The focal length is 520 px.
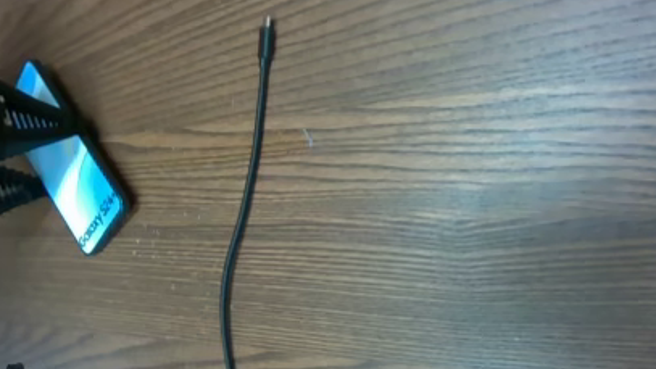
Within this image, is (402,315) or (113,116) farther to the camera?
(113,116)

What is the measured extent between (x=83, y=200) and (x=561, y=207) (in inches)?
13.48

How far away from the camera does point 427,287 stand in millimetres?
316

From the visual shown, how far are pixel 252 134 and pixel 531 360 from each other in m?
0.226

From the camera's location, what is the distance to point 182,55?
38.5 centimetres

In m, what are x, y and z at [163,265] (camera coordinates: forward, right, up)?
(0.402, -0.128, -0.063)

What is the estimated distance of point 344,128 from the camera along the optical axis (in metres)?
0.335

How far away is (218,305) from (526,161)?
23.4 centimetres

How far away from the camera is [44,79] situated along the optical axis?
42.7 cm

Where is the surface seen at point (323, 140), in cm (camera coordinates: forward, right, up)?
(34.1, -0.3, 2.8)

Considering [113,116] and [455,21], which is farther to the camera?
[113,116]

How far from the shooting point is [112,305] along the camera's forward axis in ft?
1.402

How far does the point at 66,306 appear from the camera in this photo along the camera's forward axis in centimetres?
45.1

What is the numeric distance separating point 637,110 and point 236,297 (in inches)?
10.84

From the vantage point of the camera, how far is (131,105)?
408 millimetres

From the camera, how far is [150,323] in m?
0.410

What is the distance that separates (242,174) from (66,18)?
0.700ft

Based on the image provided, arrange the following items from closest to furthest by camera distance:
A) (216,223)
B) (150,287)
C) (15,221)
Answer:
1. (216,223)
2. (150,287)
3. (15,221)

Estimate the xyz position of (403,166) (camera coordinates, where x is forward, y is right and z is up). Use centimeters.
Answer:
(32.0, 4.6, 1.0)

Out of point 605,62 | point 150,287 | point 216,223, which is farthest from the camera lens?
point 150,287

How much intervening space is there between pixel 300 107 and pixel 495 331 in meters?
0.184

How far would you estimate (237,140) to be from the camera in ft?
1.210
